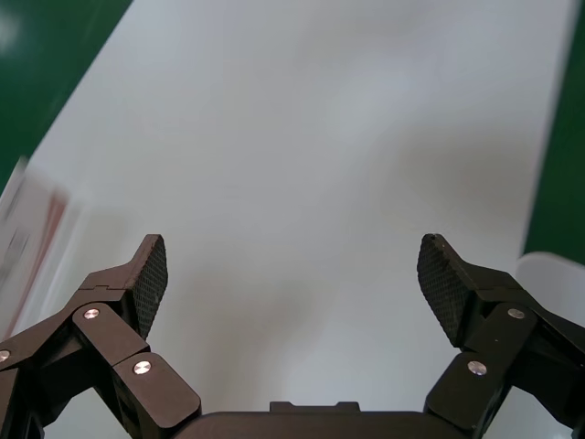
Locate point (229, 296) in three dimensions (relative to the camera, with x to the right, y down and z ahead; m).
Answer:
(-0.069, 0.084, 0.427)

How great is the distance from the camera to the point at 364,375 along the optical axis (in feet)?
1.436

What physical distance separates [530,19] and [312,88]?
1.059 ft

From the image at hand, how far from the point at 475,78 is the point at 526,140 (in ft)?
0.335

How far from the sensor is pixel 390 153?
49.7cm

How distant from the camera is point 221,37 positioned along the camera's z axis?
19.87 inches

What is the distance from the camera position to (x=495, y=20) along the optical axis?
55.9 centimetres

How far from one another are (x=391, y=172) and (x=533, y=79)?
0.239 m

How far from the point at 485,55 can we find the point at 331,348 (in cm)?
42.9

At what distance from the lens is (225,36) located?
50.6 centimetres

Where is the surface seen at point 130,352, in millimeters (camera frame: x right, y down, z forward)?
(-37, 31, 88)

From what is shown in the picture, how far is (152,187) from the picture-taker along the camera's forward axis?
1.445 ft

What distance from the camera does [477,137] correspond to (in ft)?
1.692

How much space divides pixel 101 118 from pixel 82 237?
143 millimetres

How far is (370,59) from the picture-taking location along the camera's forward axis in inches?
20.67

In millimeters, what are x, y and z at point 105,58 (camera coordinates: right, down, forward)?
(-229, -197, 470)

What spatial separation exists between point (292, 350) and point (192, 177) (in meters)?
0.224

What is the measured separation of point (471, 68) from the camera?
1.762 feet
